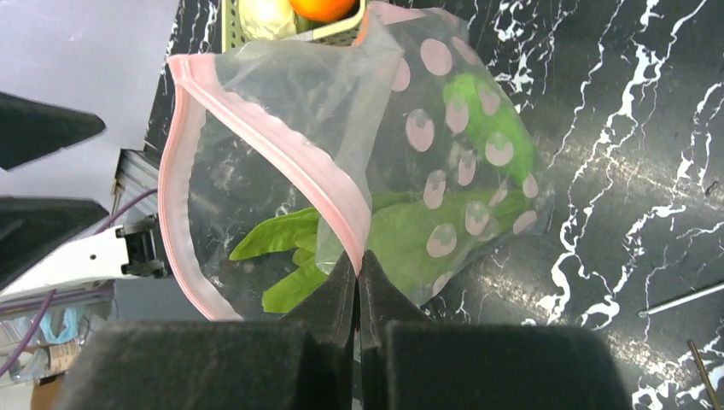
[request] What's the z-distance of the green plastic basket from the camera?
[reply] 39.5 cm
